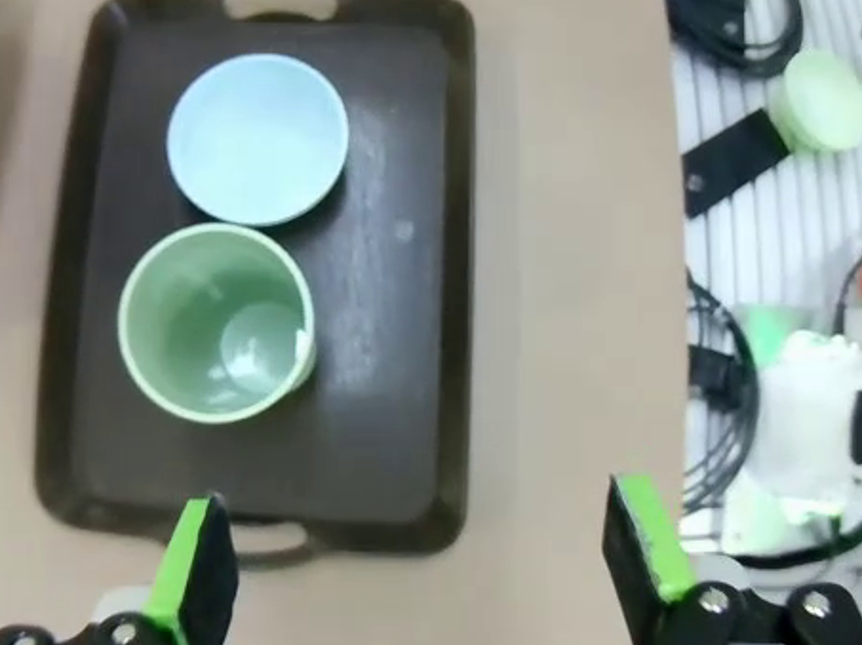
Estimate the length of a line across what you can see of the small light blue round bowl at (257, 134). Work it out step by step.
Physical size: about 11.5 cm
Edge pixels: (166, 139), (347, 139)
Size in pixels = 347 - 166 = 181 px
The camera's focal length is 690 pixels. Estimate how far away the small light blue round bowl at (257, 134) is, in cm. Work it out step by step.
Distance from the camera = focal length * physical size / size in pixels = 690 * 11.5 / 181 = 43.8 cm
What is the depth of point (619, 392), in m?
0.450
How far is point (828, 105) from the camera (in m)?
0.595
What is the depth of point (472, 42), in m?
0.470
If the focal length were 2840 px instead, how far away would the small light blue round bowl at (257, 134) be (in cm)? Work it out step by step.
Distance from the camera = focal length * physical size / size in pixels = 2840 * 11.5 / 181 = 180.4 cm
